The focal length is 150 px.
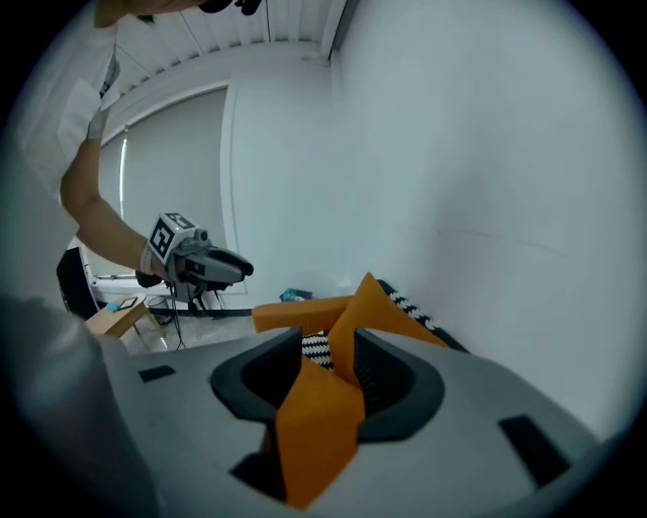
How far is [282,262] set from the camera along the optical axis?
1.303 metres

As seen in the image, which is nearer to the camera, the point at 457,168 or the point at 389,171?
the point at 457,168

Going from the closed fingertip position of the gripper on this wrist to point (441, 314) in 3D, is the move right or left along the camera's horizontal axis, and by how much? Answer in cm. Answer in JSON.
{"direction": "right", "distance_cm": 34.8}

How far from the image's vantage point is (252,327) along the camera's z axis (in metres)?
1.249

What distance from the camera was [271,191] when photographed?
3.716 ft

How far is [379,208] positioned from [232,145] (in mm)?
1257

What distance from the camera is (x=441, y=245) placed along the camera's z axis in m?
0.378

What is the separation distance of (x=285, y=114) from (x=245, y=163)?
529mm

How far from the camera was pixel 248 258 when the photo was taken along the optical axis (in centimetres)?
124.3

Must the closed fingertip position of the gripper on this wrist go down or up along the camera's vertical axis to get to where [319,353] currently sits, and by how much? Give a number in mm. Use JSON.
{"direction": "down", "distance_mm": 370}

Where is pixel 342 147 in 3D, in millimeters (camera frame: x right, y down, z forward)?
(135, -895, 1107)

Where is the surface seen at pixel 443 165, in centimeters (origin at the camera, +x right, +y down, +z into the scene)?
(32.7, -25.1, 32.7)

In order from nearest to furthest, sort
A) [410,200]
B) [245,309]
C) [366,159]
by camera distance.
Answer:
1. [410,200]
2. [366,159]
3. [245,309]

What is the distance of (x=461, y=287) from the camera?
0.311 m

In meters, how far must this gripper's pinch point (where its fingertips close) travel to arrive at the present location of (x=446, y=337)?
0.436

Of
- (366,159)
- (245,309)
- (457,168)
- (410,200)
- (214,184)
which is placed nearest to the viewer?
(457,168)

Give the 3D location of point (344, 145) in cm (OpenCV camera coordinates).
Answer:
(14.5, -87.7, 105.7)

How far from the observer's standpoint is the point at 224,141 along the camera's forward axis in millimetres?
949

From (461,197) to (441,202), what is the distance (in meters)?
0.068

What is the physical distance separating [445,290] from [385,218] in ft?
1.324

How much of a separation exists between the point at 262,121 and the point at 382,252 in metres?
1.360

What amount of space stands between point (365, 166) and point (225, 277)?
0.867 m

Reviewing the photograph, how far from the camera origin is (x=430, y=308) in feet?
1.370

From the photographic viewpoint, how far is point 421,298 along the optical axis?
0.460 m

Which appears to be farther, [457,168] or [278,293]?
[278,293]

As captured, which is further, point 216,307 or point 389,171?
point 216,307

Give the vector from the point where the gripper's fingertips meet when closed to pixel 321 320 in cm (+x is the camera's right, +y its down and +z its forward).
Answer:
(-1.3, 27.8, 63.9)
